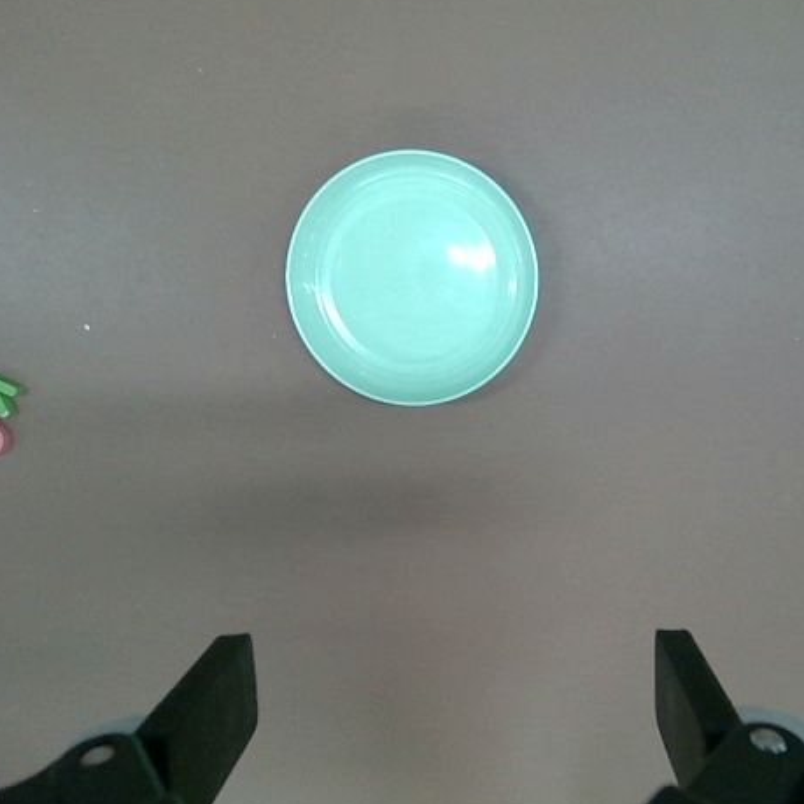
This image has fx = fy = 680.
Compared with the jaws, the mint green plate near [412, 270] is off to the left.
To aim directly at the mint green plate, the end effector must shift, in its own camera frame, up.
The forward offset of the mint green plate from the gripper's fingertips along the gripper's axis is 402 mm.
